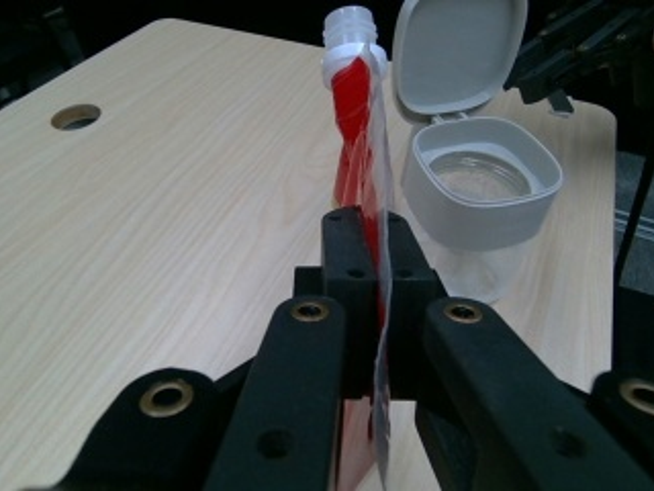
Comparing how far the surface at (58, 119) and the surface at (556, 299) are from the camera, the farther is the surface at (58, 119).
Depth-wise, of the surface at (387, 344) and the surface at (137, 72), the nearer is the surface at (387, 344).
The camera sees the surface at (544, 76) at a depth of 31.8 cm.
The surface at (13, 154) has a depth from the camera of 41.8 cm.
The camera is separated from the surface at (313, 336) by 7.0 cm.
